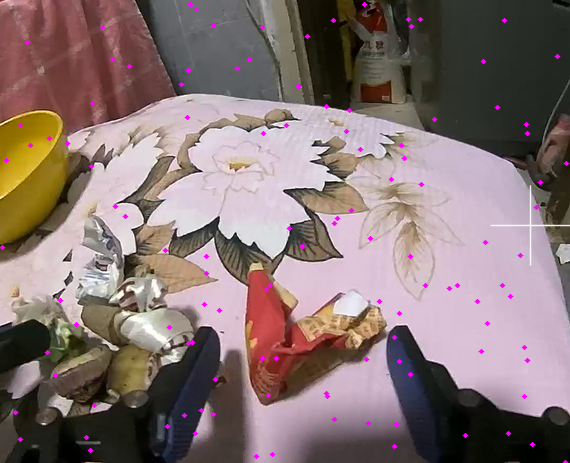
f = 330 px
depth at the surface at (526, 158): 89.2 cm
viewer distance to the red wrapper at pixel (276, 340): 10.3 cm
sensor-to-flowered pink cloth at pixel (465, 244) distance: 14.1 cm
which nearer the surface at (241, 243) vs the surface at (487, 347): the surface at (487, 347)
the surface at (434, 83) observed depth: 89.4 cm
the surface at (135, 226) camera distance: 19.2 cm
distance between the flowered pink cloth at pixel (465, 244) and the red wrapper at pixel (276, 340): 10.2 cm
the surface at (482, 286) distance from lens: 12.5 cm
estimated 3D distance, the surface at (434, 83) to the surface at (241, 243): 100.6 cm
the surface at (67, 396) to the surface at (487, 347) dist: 18.6 cm
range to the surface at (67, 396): 11.4 cm
